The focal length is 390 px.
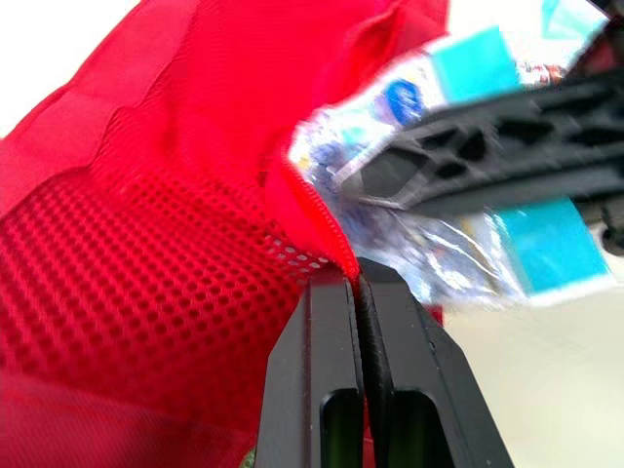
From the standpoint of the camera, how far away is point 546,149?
86mm

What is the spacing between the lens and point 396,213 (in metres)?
0.098

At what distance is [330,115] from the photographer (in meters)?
0.118

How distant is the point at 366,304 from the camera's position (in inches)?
2.90

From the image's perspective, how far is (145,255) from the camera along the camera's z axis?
11.1 cm

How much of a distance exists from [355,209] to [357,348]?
4.8cm

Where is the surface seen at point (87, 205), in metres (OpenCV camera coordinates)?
(-0.073, -0.009, 0.122)

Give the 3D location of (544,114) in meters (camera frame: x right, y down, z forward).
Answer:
(0.054, -0.028, 0.088)

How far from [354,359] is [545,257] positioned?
0.179 feet

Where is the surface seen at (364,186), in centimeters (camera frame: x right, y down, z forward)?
(1.3, -1.3, 10.2)

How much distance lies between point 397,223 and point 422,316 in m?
0.035

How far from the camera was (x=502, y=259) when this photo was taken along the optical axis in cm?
9.1

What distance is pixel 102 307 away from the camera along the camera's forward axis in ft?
0.322

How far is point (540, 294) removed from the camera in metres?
0.089

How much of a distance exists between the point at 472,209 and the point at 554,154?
0.069 feet

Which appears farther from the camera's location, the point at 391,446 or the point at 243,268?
the point at 243,268

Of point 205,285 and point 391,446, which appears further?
point 205,285

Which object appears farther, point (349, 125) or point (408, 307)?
point (349, 125)

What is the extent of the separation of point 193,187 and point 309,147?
0.047 m

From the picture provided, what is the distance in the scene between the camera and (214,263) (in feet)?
0.375
